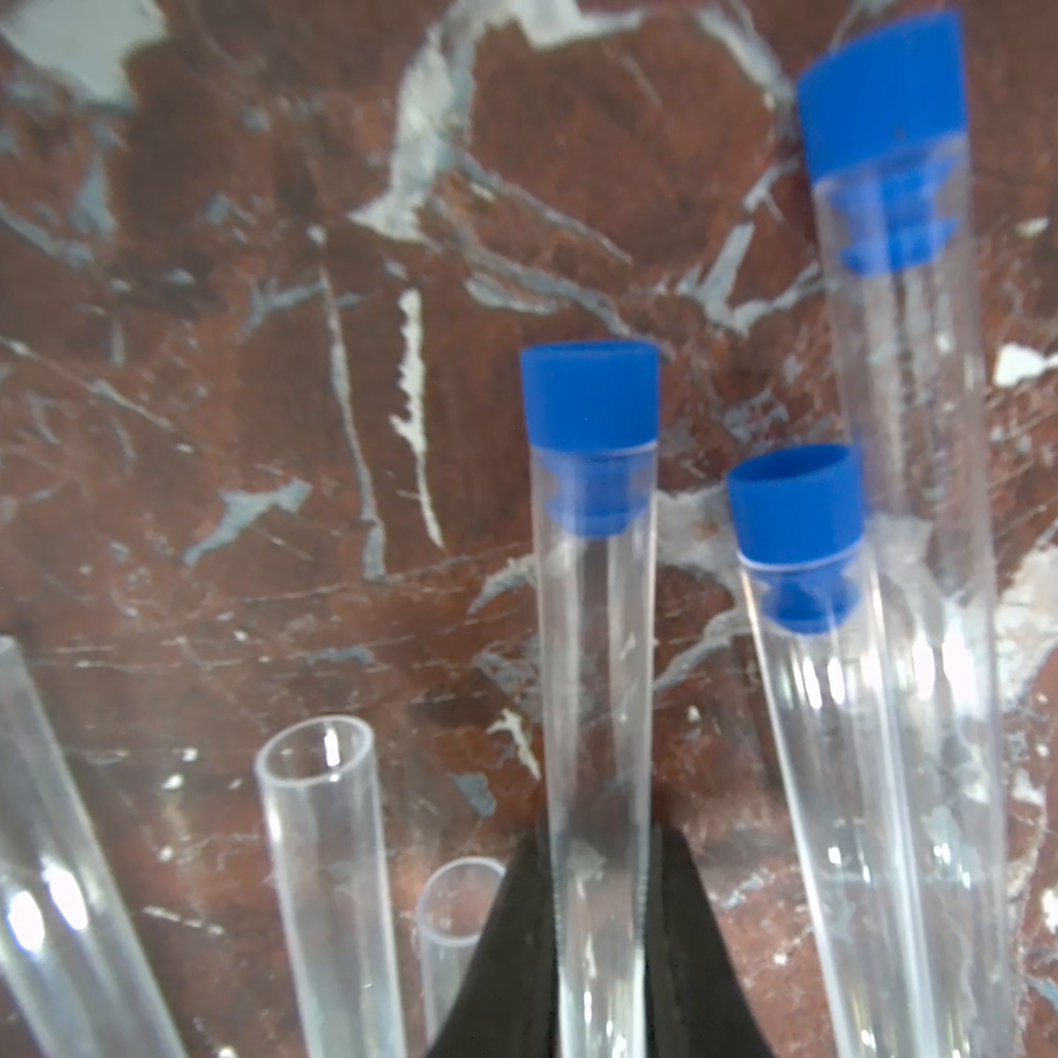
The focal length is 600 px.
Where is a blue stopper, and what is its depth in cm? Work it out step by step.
Pixel: (797, 494)
Endpoints: (740, 551), (863, 529)
Size in pixels = √((863 − 740)² + (551 − 529)²) = 125 px
Actual size ≈ 1.5 cm
Depth = focal length × actual size ÷ size in pixels = 600 × 1.5 ÷ 125 = 7.2 cm
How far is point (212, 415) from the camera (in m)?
0.080
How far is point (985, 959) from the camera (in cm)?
10.3
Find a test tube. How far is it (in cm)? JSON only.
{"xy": [598, 711], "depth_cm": 8.7}
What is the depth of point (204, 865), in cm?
10.1
